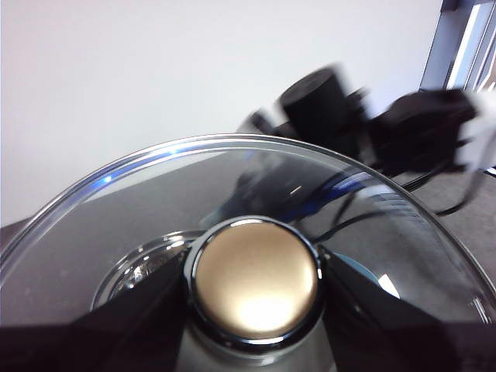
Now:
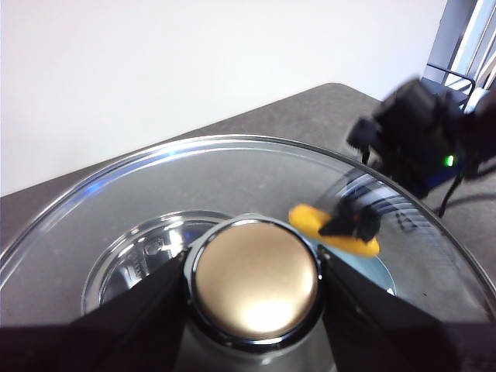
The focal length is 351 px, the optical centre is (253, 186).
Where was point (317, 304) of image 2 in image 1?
on the gripper
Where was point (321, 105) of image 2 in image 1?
hidden
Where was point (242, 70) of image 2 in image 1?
[240, 100]
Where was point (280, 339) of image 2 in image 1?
moved
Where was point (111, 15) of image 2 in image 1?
[118, 54]
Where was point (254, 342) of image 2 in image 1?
moved
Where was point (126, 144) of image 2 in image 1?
hidden
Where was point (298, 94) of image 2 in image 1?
hidden
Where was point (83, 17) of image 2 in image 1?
[92, 56]
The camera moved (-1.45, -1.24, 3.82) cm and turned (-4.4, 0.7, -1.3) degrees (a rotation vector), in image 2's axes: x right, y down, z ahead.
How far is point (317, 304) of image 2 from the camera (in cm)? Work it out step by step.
Match in image 1: it moves with the camera, so can't triangulate
Depth by eye ≈ 10.1 cm
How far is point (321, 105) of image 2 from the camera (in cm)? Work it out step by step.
Match in image 1: hidden, so can't triangulate
Depth by eye ≈ 111.5 cm
